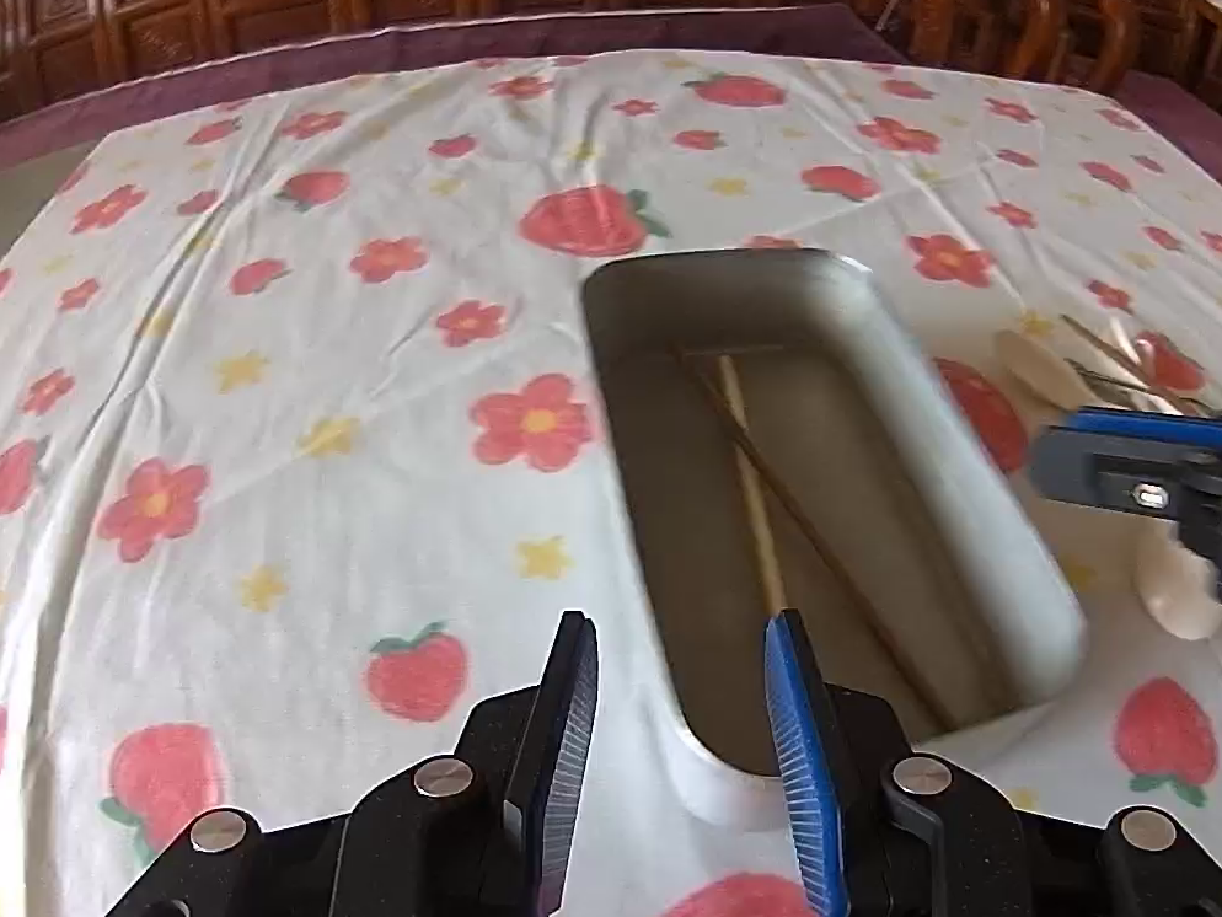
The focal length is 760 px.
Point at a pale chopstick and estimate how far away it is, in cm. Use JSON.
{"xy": [754, 489], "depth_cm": 28.9}
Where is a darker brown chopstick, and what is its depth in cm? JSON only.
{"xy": [836, 563], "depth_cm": 26.8}
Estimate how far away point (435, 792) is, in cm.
7.6
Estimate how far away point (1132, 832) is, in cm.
6.5
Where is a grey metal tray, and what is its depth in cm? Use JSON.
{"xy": [980, 494], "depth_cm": 24.0}
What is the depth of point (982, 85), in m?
0.669
